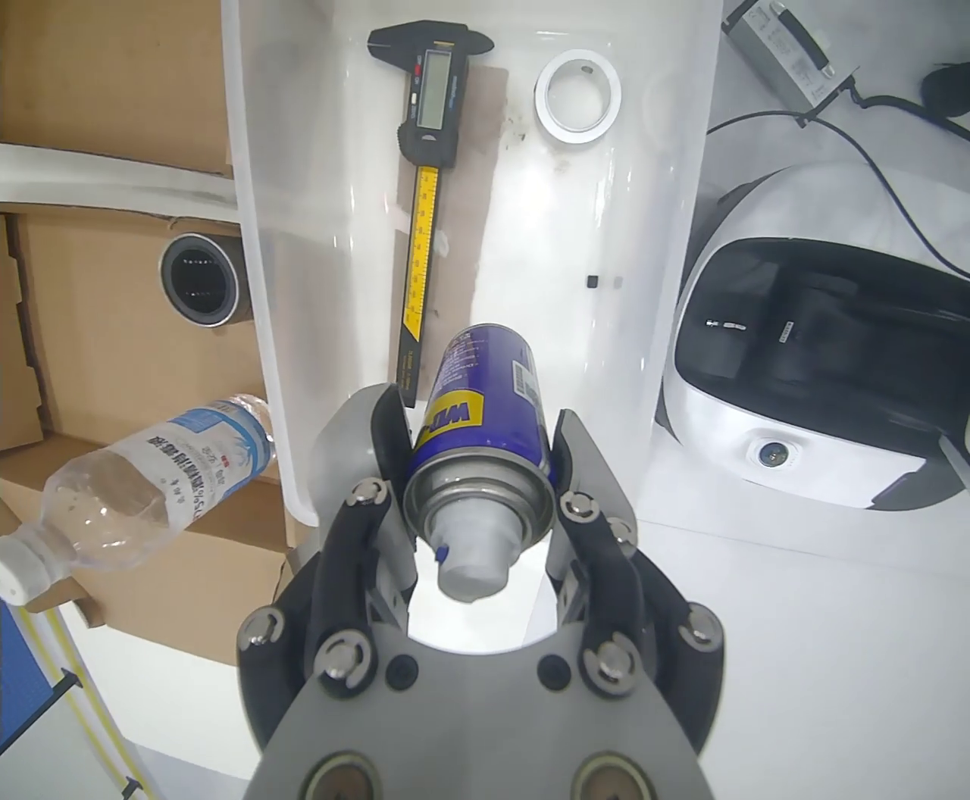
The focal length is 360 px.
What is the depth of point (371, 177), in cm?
23.2
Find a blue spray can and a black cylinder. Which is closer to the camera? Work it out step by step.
Blue spray can: pixel (486, 393), depth ≈ 12.2 cm
Black cylinder: pixel (202, 281), depth ≈ 20.8 cm
Compare the depths: 12.2 < 20.8
Closer to the camera: blue spray can
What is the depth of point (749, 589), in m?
1.109
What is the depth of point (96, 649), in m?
0.449
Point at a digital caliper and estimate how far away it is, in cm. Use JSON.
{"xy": [426, 189], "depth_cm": 22.4}
